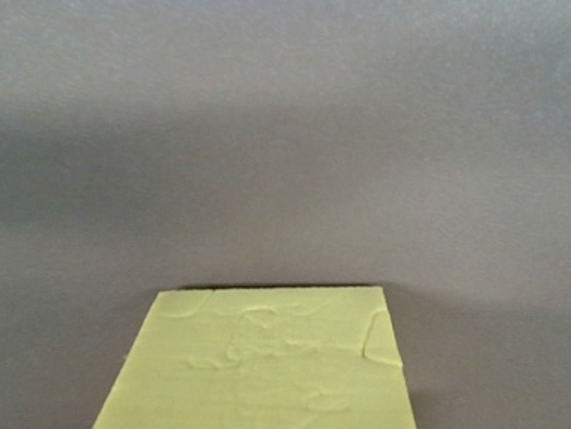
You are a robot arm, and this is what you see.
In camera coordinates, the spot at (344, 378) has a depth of 4.5 in.
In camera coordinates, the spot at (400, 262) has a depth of 6.1 in.
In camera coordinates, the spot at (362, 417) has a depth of 4.1 in.
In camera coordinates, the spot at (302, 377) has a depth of 4.5 in.
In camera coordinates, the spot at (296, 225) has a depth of 6.1 in.
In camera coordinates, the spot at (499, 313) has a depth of 6.2 in.
